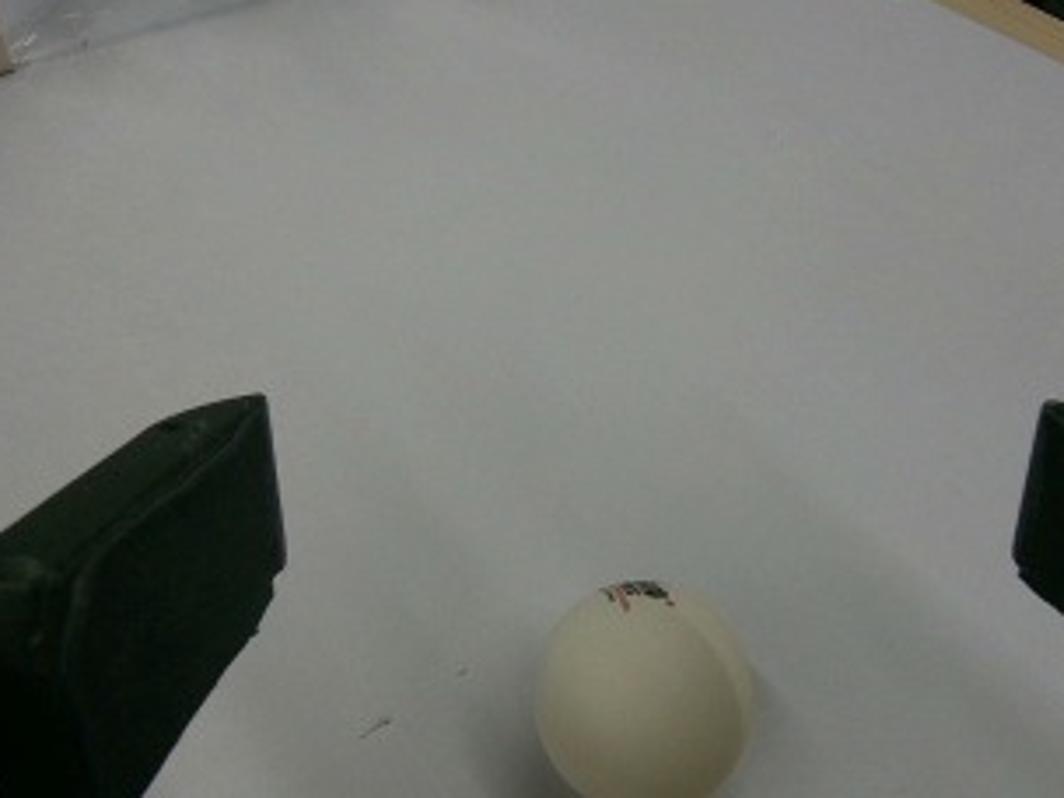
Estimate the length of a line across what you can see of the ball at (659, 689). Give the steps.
Actual size ≈ 3.8 cm
Edges: (537, 689), (754, 689)
Size in pixels = 754 − 537 = 217 px
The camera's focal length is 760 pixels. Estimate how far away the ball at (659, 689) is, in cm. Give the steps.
Distance from the camera = focal length × actual size / size in pixels = 760 × 3.8 / 217 = 13.3 cm
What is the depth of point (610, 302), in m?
0.222
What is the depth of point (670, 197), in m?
0.254
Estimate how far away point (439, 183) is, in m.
0.247
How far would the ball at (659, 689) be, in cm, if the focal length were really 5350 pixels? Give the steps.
Distance from the camera = focal length × actual size / size in pixels = 5350 × 3.8 / 217 = 93.7 cm
